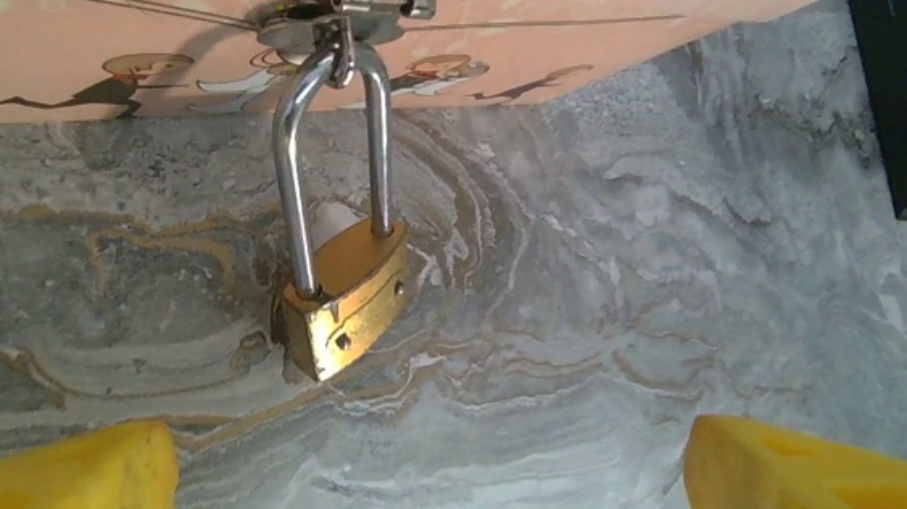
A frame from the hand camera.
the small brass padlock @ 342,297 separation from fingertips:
3.8 cm
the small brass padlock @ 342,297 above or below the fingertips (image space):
above
